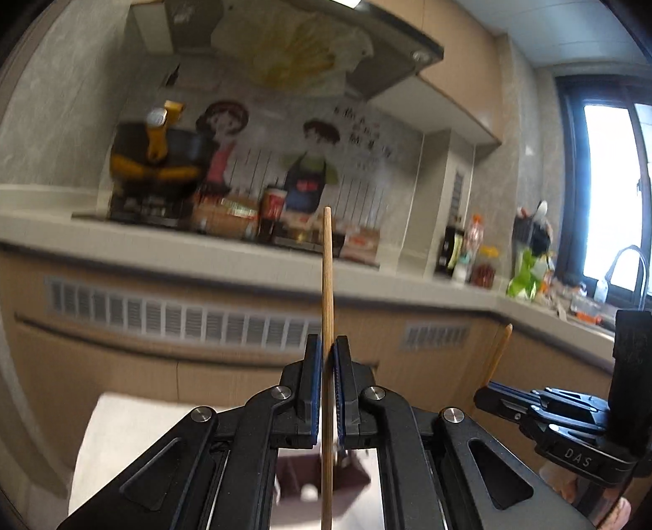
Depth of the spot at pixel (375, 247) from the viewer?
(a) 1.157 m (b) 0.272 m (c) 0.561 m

(a)

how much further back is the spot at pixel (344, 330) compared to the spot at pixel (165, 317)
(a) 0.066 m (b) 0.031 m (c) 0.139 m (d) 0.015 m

(c)

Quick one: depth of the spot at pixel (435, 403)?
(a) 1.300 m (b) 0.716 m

(b)

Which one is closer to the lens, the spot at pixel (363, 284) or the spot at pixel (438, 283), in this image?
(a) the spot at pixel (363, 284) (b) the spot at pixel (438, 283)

(a)

